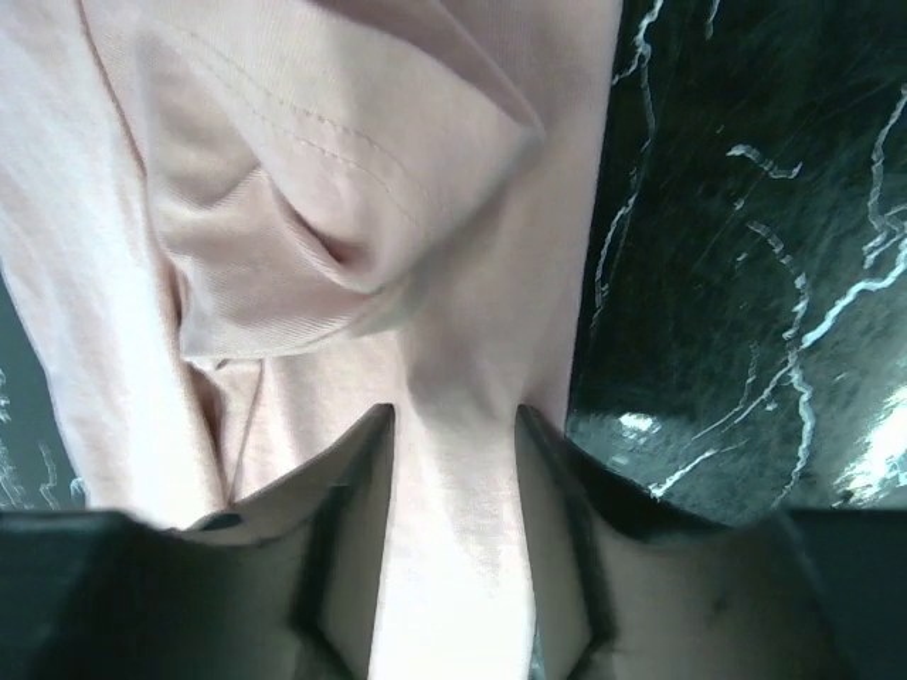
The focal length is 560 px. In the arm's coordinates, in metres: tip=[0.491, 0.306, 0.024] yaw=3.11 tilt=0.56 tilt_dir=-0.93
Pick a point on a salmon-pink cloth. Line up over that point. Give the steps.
Salmon-pink cloth: at (288, 216)
Where the gripper would land: (459, 408)
Offset right in the image ≈ -0.035 m
Offset up in the image ≈ 0.055 m
Image right, in the arm's axes = (cos(yaw), sin(yaw)) = (cos(3.11), sin(3.11)) = (-1.000, 0.032)
Image up, in the arm's axes = (-sin(yaw), cos(yaw)) = (-0.032, -1.000)
Move = offset right * image right + offset up * image up = -0.035 * (-1.000, 0.032) + 0.055 * (-0.032, -1.000) = (0.033, -0.056) m
New position = tip + move = (0.491, 0.306) + (0.033, -0.056) = (0.524, 0.250) m
Distance to move = sqrt(0.033^2 + (-0.056)^2) = 0.065 m
Lined up before the move (within 0.02 m)? 0.065 >= 0.02, so no
